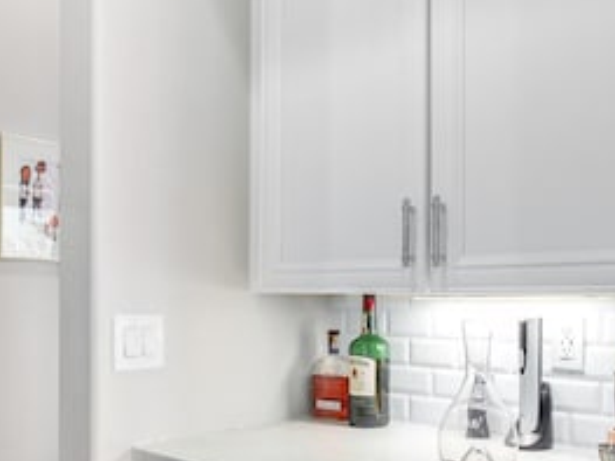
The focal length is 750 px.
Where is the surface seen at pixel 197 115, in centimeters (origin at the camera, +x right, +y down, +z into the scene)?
(-26, -28, 193)

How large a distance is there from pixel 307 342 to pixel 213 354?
343mm

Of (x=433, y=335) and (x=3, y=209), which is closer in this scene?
(x=433, y=335)

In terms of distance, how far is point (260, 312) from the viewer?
6.65ft

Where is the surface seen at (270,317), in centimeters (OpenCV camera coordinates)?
(-10, 24, 205)

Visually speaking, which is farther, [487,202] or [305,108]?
[305,108]

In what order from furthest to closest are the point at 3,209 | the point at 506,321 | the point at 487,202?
the point at 3,209
the point at 506,321
the point at 487,202

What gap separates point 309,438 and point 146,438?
0.38 m

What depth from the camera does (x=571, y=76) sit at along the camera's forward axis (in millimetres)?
1370

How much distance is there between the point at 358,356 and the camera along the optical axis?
6.54 ft

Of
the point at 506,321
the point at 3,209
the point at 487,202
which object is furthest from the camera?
the point at 3,209

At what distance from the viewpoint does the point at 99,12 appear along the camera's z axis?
1.76 metres

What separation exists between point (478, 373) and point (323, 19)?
92cm

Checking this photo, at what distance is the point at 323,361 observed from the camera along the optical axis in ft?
6.85

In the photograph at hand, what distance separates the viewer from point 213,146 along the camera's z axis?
196 cm

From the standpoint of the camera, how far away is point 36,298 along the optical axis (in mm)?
3440

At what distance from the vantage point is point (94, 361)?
1.67 m

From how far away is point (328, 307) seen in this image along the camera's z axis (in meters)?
2.20

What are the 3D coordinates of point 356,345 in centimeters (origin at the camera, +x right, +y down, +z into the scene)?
(14, 32, 205)

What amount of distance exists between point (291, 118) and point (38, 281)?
1.98m

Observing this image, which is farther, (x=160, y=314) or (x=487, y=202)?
(x=160, y=314)

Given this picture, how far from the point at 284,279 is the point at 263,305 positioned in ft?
0.51

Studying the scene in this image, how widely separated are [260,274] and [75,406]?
553 mm
